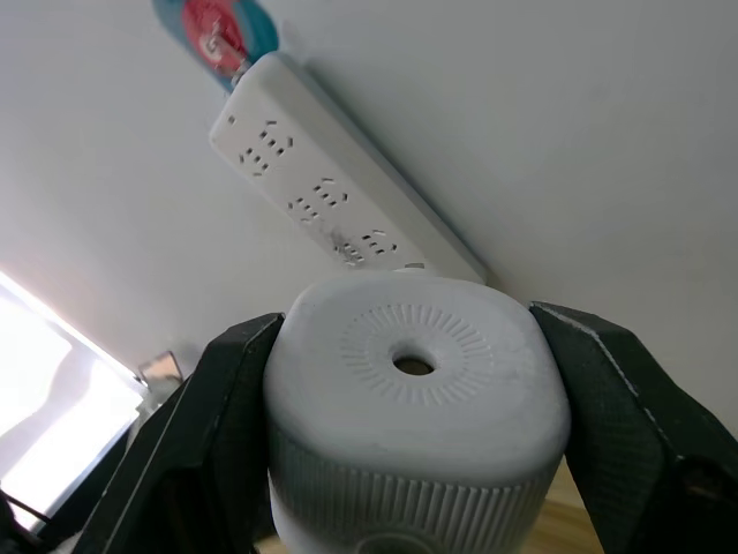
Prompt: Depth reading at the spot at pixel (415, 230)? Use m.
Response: 0.249 meters

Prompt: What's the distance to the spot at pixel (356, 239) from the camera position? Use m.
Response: 0.271 meters

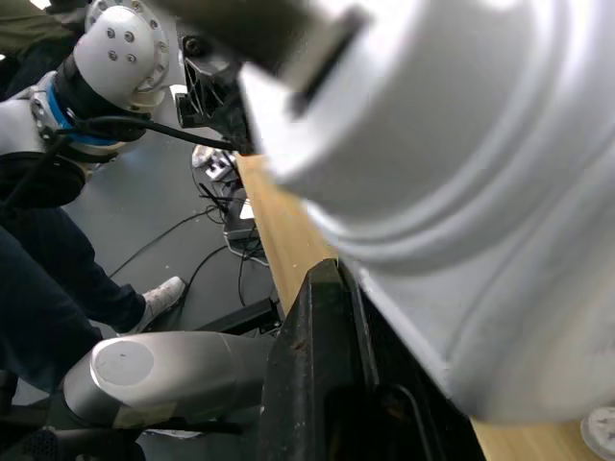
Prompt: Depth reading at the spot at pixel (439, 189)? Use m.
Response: 0.061 meters

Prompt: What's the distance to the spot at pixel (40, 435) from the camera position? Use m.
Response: 0.312 meters

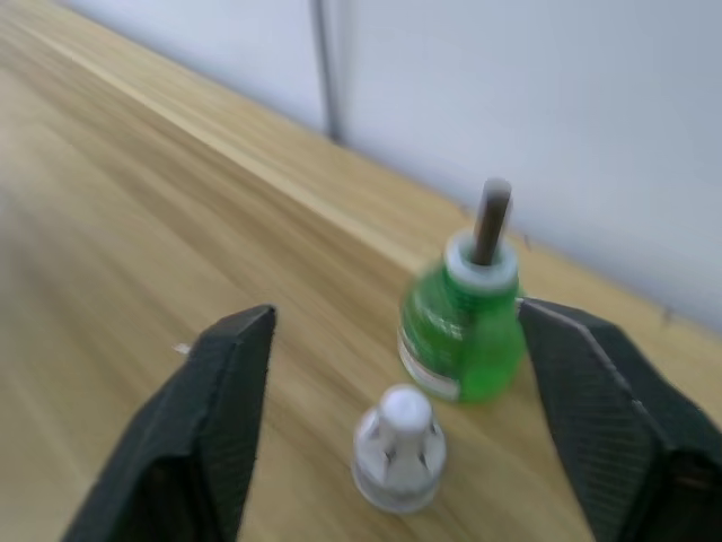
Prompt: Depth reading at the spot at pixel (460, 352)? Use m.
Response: 0.143 meters

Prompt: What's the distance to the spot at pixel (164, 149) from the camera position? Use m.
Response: 0.289 meters

